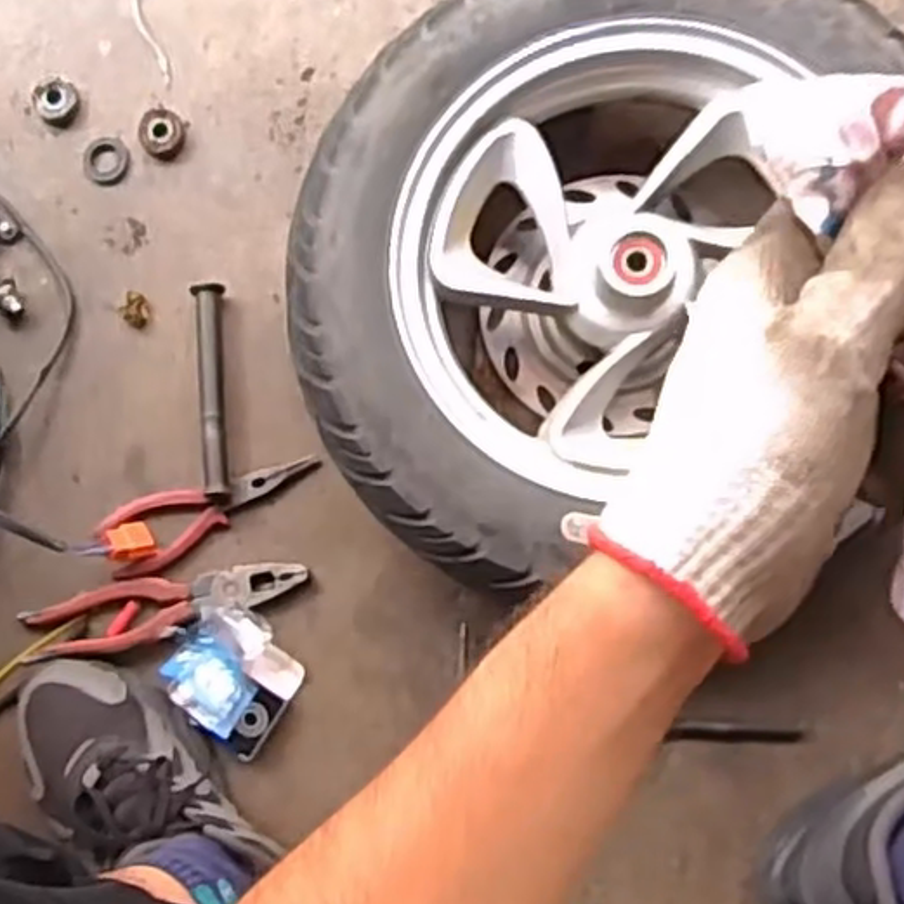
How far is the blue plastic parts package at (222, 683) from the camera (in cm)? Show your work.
Edges: (180, 636), (282, 716)
Physical size across the line of sight: about 8.4 cm
Apparent size = sqrt((282 - 180)^2 + (716 - 636)^2) = 130 px
Focal length: about 1060 px
Depth = focal length * physical size / apparent size = 1060 * 8.4 / 130 = 68.5 cm
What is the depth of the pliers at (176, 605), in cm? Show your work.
Edges: (35, 651), (303, 565)
Physical size across the line of sight: about 18.6 cm
Apparent size = sqrt((303 - 35)^2 + (651 - 565)^2) = 281 px
Depth = focal length * physical size / apparent size = 1060 * 18.6 / 281 = 70.2 cm
